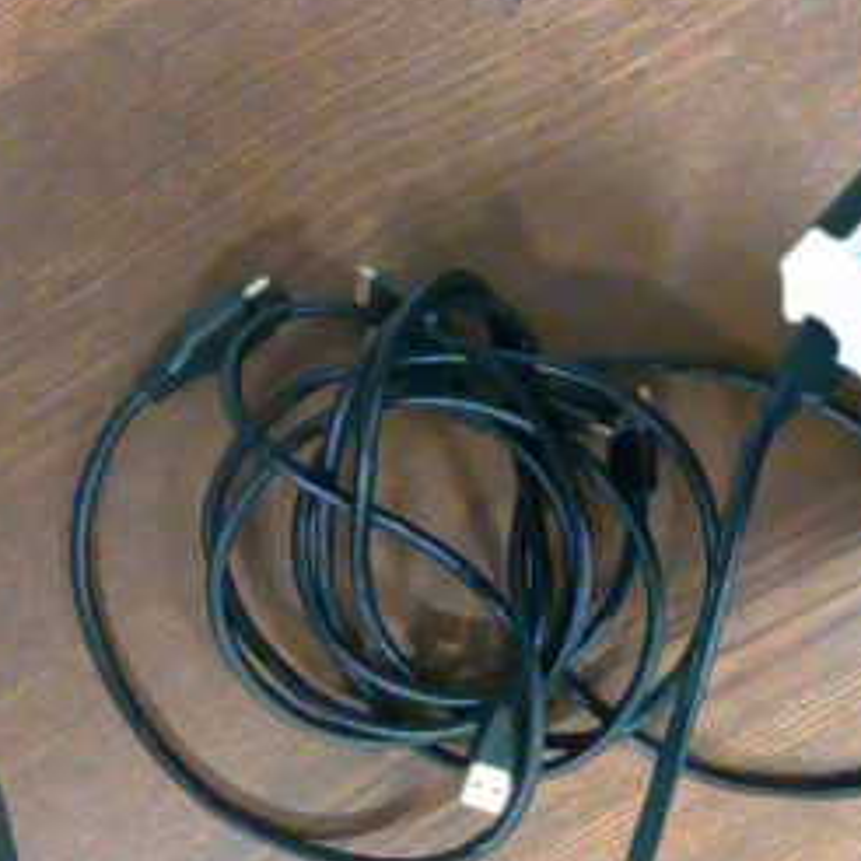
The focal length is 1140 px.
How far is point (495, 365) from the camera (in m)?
0.33
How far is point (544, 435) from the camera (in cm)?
33.2
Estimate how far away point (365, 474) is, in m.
0.33
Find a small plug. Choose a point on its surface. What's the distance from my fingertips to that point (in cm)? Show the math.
Where the fingertips would meet: at (569, 837), depth ≈ 9.5 cm
Small plug: at (194, 358), depth ≈ 34.1 cm
Ahead = object depth − fingertip depth = 34.1 − 9.5 = 24.6 cm
Right of the fingertips ≈ -11.5 cm
Down from the fingertips ≈ -5.7 cm
Distance = √(ahead² + right² + down²) = √(24.6² + (-11.5)² + (-5.7)²) = 27.7 cm
